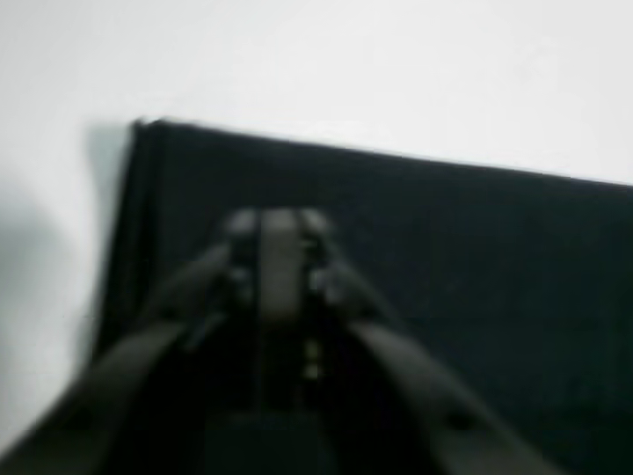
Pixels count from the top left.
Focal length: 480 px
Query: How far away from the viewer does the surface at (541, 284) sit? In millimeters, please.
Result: 200 millimeters
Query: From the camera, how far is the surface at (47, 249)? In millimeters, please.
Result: 172 millimeters
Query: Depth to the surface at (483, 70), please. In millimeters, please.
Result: 224 millimeters
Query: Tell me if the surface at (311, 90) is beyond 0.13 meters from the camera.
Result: Yes
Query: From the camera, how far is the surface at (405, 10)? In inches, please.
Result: 8.7 inches
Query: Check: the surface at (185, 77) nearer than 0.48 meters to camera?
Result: Yes
